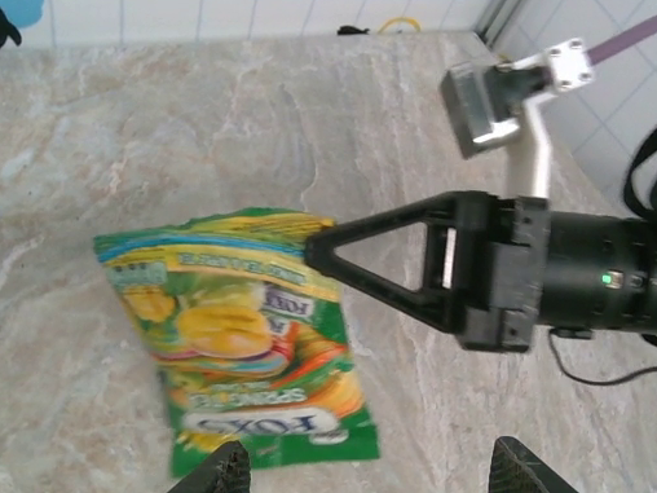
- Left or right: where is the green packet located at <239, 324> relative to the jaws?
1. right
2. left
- 2. left
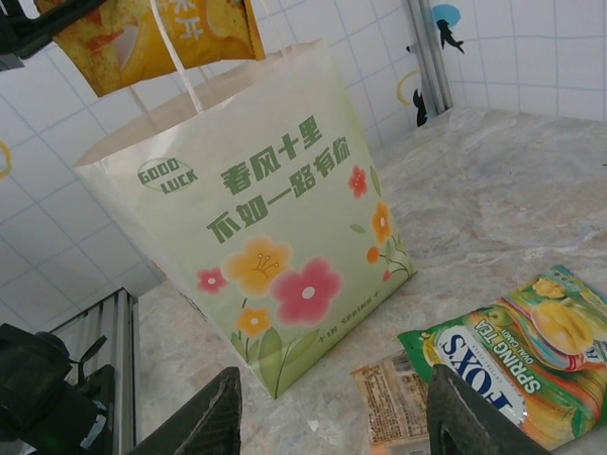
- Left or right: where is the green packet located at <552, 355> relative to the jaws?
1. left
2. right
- 2. right
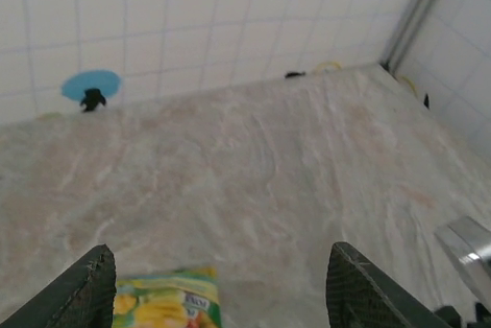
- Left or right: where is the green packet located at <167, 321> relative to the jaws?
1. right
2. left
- 2. left
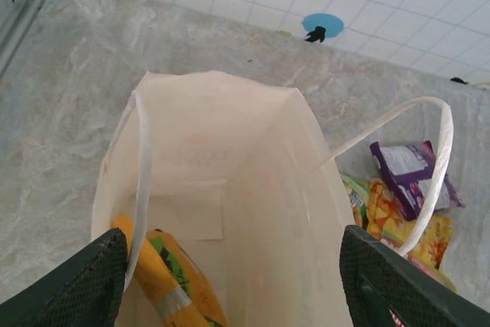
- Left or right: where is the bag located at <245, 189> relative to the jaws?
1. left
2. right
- 2. right
